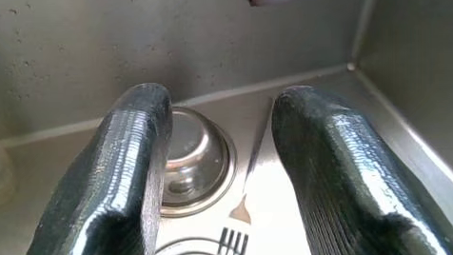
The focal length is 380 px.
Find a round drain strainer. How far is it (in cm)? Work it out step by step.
Location: (200, 167)
Endpoints: (194, 212), (207, 118)
Size in the image = √((207 - 194)² + (212 - 118)²) = 95 px
Physical size ≈ 9.3 cm
Depth = focal length × physical size / size in the image = 380 × 9.3 / 95 = 37.2 cm
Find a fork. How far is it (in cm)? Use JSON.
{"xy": [236, 231], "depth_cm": 33.2}
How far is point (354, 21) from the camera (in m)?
0.427
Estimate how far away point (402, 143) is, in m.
0.387
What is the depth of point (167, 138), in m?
0.091
